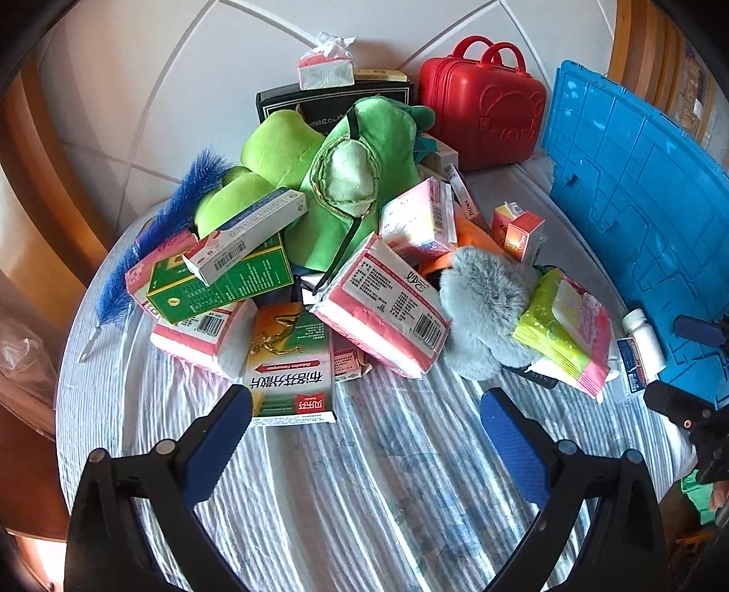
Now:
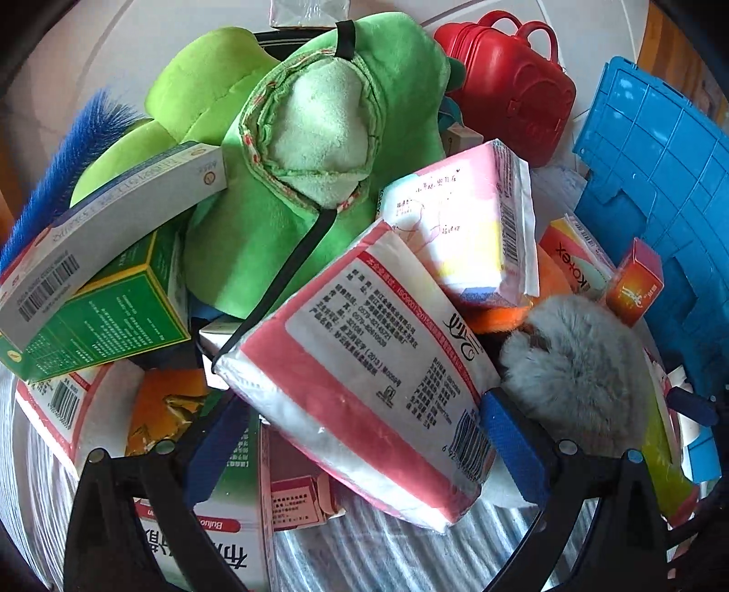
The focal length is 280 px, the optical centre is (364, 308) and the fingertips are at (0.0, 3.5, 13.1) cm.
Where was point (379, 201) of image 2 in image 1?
[380, 213]
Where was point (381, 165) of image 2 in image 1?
[381, 192]
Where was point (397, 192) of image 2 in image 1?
[389, 208]
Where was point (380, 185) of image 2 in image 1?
[381, 204]
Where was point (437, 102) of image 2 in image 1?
[410, 149]
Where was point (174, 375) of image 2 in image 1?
[277, 307]
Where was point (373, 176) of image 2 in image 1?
[378, 198]
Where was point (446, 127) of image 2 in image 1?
[424, 156]
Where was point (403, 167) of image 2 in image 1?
[394, 192]
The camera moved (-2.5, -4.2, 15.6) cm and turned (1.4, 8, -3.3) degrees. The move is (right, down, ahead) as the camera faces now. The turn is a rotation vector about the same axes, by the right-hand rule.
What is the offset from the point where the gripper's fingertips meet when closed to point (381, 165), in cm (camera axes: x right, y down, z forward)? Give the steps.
In image 1: (381, 192)
Lens distortion: small
Without the rotation = (381, 192) rotated by (-1.4, -8, 3.3) degrees = (348, 200)
Parallax in y = 200 − 165 = 35 px
Pixels from centre = 200 − 308 = -108 px
Depth = (focal length × move down − pixels from centre × move ahead) / parallax = (280 × (-4.2) − (-108) × 15.6) / 35 = (-1176 − (-1684.8)) / 35 = 508.8 / 35 = 14.5 cm
Right of the camera ≈ 1.0 cm
Down from the camera ≈ -8.1 cm
Offset = (right, down, depth) − fingertips = (1.0, -8.1, 14.5) − (0.0, 3.5, 13.1) = (1.0, -11.6, 1.4) cm
If I closed now, would that point be between the fingertips? no
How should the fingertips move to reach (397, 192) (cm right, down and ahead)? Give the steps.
In image 1: (389, 208)
Lens distortion: small
Without the rotation = (389, 208) rotated by (-1.4, -8, 3.3) degrees = (355, 217)
Parallax in x = 355 − 397 = -42 px
Pixels from centre = 355 − 364 = -9 px
Depth = (focal length × move right − pixels from centre × move ahead) / parallax = (280 × (-2.5) − (-9) × 15.6) / (-42) = (-700 − (-140.4)) / (-42) = -559.6 / (-42) = 13.3 cm
Right of the camera ≈ 1.7 cm
Down from the camera ≈ -5.9 cm
Offset = (right, down, depth) − fingertips = (1.7, -5.9, 13.3) − (0.0, 3.5, 13.1) = (1.7, -9.4, 0.2) cm
If I closed now, would that point be between the fingertips? no
